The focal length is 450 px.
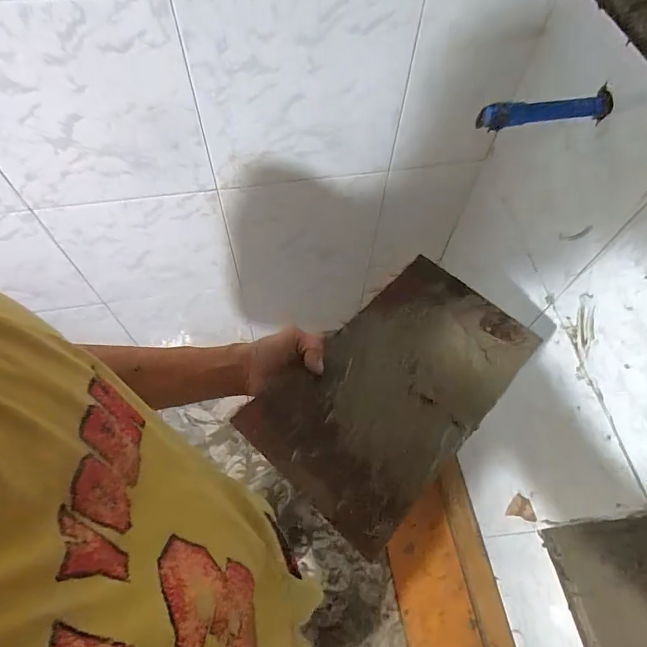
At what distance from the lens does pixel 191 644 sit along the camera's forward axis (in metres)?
0.28

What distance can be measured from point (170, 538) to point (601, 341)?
0.56 metres

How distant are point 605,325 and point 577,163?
0.748 ft

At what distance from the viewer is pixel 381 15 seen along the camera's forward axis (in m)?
0.57

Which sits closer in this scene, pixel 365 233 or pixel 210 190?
pixel 210 190

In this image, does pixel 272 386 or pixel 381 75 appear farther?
pixel 381 75

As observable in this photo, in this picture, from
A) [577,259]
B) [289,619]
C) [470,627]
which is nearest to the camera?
[289,619]

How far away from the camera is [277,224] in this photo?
877 millimetres

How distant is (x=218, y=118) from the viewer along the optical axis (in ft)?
2.13

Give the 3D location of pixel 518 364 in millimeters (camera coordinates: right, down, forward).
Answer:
(239, 51, 545)

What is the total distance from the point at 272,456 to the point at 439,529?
0.94 m

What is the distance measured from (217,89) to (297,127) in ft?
0.43

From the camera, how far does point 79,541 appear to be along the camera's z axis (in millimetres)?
222

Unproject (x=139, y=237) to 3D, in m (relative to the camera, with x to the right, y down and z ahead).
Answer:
(-0.343, -0.160, 0.828)

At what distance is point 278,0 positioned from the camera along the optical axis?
508 millimetres

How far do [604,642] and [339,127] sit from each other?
0.91 m

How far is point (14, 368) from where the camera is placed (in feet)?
0.76

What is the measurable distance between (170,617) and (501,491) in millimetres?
840

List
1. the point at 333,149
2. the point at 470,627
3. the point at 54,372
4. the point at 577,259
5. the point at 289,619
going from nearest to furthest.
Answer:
the point at 54,372
the point at 289,619
the point at 577,259
the point at 333,149
the point at 470,627

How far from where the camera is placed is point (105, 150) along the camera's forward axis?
65.6 centimetres

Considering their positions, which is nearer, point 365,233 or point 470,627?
point 365,233

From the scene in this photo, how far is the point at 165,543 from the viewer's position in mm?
301

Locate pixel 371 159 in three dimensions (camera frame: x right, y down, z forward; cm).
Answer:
(8.4, -28.6, 77.5)
